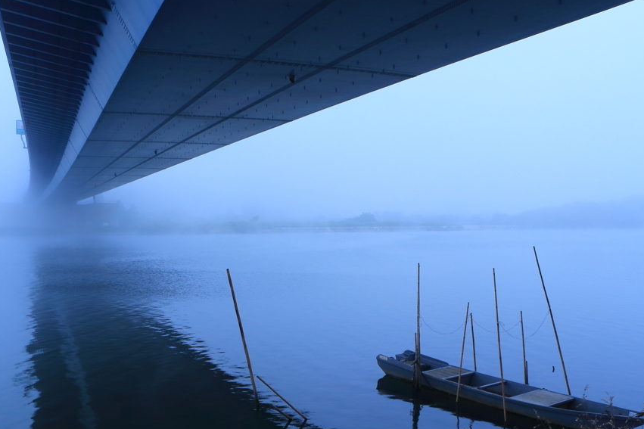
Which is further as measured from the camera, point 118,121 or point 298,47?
point 118,121

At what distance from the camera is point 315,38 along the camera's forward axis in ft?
37.6

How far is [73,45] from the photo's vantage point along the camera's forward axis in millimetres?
14713

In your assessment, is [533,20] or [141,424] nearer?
[533,20]

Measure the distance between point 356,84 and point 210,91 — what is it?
4.39m

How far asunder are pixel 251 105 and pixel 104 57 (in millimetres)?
5143

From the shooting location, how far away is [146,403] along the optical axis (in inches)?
622

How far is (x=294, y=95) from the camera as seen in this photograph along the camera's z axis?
54.5 ft

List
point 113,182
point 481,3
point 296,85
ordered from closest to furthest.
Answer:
point 481,3
point 296,85
point 113,182

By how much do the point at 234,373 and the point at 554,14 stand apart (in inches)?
624

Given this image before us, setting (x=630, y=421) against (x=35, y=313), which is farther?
(x=35, y=313)

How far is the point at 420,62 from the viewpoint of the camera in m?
13.2

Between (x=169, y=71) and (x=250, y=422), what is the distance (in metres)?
9.93

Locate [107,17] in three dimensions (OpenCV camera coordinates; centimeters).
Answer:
(-513, -471, 1233)

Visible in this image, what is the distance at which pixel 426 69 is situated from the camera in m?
13.9

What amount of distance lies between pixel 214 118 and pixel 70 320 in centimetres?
1677

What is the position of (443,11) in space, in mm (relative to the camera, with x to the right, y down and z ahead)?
(2285, -3818, 10050)

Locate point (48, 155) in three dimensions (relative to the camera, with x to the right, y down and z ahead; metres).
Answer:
(-20.73, -4.47, 38.63)

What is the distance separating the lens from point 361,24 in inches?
422

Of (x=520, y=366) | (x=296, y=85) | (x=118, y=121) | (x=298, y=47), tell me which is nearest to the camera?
(x=298, y=47)

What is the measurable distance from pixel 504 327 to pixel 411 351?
16.2m

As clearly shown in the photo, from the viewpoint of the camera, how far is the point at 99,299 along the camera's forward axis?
3618cm

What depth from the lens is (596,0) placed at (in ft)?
31.0
